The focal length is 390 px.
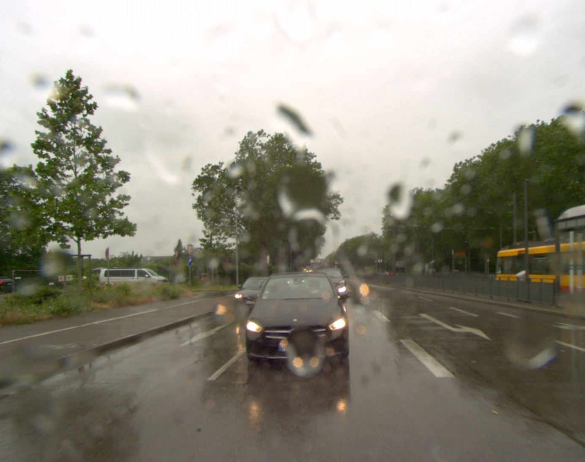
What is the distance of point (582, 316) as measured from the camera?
10.6 metres

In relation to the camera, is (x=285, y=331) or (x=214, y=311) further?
(x=214, y=311)

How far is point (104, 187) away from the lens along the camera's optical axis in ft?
49.3

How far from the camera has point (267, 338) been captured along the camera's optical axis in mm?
5897

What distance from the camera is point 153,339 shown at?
9.99 metres

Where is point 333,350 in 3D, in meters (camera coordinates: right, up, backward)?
(0.72, -2.05, -6.39)

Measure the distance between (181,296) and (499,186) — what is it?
47.2m

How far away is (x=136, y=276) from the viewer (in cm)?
3123

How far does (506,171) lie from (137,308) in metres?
43.0

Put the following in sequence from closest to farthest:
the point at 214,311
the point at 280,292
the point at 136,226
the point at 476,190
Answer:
the point at 280,292 < the point at 214,311 < the point at 136,226 < the point at 476,190

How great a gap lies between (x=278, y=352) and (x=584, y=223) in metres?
10.2

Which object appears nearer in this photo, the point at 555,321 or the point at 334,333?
the point at 334,333

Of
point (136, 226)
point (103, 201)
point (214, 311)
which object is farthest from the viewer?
point (136, 226)

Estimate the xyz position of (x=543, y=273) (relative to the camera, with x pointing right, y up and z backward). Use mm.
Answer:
(15686, -2671, -23055)

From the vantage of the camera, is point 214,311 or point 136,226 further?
point 136,226

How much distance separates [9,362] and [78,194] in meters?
8.24

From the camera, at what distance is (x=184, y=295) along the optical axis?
2173 centimetres

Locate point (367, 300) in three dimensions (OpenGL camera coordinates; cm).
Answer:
(392, -361, -1952)

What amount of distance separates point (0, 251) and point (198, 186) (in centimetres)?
2220

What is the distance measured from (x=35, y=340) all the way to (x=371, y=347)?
7.78m

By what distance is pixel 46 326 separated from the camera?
11.2 metres

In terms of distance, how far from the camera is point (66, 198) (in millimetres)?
16872

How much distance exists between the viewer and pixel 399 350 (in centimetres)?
753
